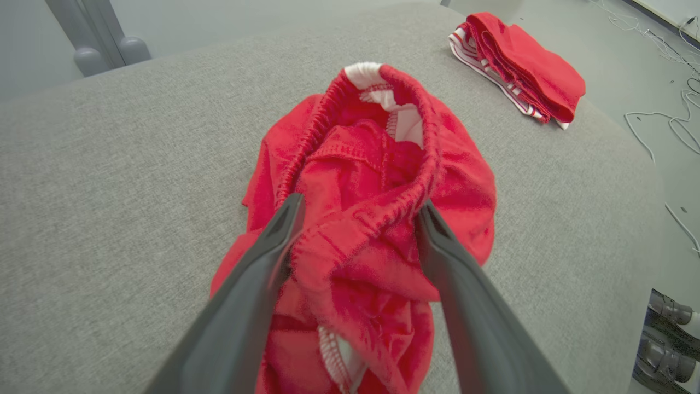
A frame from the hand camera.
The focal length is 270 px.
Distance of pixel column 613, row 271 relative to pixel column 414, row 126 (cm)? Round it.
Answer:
26 centimetres
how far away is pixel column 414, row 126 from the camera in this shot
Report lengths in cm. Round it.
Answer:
11 centimetres
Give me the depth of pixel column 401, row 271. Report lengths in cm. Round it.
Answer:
10 centimetres
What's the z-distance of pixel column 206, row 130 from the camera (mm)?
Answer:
197 millimetres
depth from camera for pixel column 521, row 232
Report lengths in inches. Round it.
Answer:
8 inches
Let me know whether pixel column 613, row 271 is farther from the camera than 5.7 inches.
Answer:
yes
